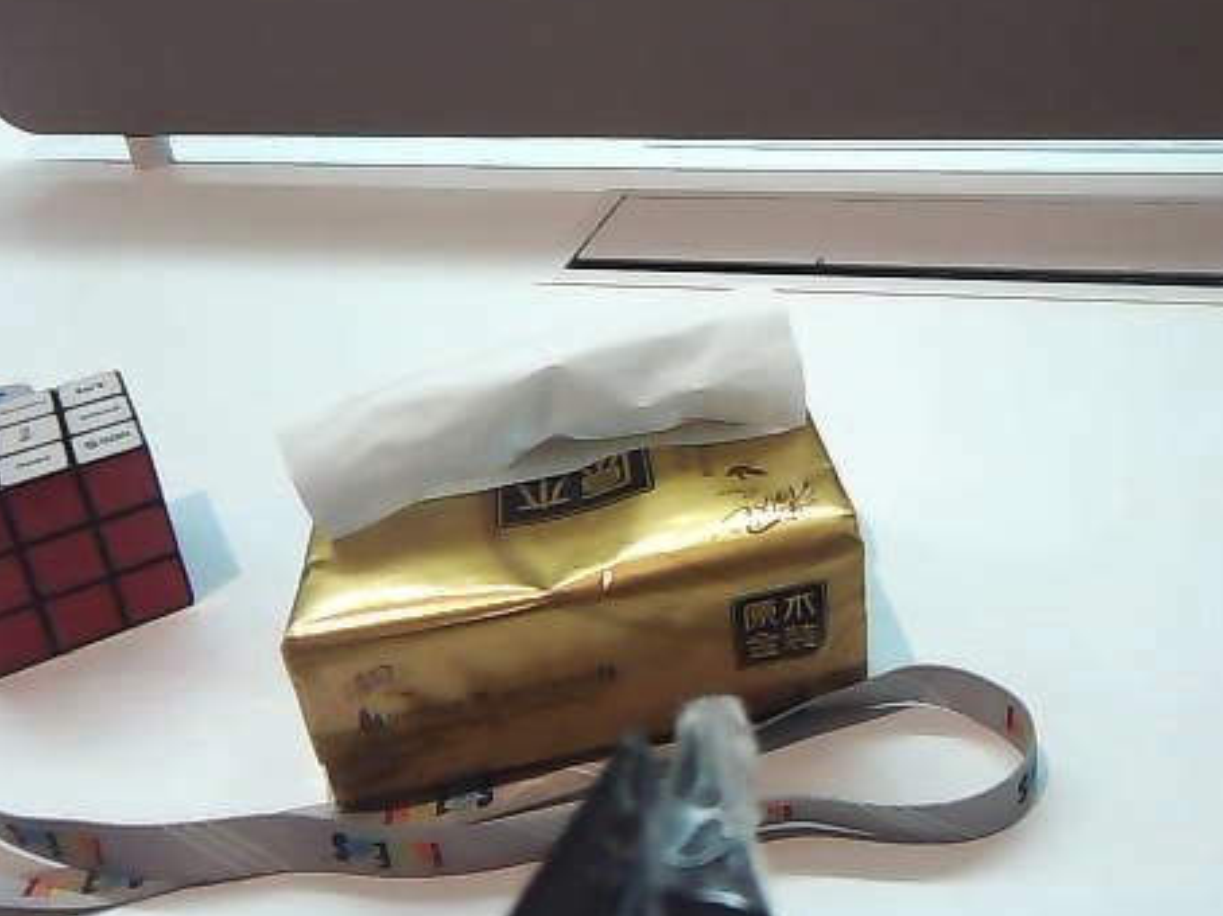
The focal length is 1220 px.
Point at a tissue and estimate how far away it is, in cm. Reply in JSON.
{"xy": [553, 402], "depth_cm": 30.6}
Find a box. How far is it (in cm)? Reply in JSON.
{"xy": [580, 612], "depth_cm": 28.4}
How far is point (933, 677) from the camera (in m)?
0.316
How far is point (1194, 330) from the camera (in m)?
0.494
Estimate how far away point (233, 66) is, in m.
0.706
